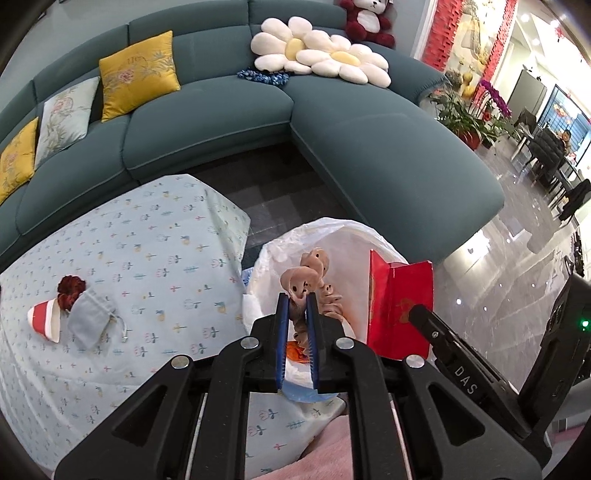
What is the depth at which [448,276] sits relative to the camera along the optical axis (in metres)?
0.881

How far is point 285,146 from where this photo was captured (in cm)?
122.1

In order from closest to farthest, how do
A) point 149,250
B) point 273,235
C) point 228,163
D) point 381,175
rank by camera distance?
point 149,250, point 381,175, point 273,235, point 228,163

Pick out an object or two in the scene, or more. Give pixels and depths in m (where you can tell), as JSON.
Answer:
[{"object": "white-lined trash bin", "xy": [280, 244], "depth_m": 0.332}, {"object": "grey pouch", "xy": [88, 318]}, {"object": "cloth-covered desk", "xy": [147, 258], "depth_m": 0.328}, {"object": "red-and-white cup", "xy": [44, 319]}, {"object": "dark red scrunchie", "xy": [71, 289]}, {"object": "brown ruffled scrunchie", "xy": [306, 284], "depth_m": 0.127}]

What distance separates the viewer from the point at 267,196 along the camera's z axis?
1.018 meters

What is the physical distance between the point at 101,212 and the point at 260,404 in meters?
0.496

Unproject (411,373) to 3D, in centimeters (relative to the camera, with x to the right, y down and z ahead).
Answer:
(3.7, 4.4, 5.8)

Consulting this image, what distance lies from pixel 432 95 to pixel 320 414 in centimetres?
192.8

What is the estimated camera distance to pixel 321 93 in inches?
31.51

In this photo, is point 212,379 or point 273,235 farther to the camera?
point 273,235

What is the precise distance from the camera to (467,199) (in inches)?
21.85

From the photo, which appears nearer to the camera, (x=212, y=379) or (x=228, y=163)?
(x=212, y=379)

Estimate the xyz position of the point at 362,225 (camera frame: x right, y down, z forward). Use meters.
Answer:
(0.107, -0.023, 0.359)

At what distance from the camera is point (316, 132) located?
2.355ft

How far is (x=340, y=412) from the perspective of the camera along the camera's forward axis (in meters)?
0.283

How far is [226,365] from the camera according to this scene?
6.6 cm

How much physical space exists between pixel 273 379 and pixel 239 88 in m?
1.036

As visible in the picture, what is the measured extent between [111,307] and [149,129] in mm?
691
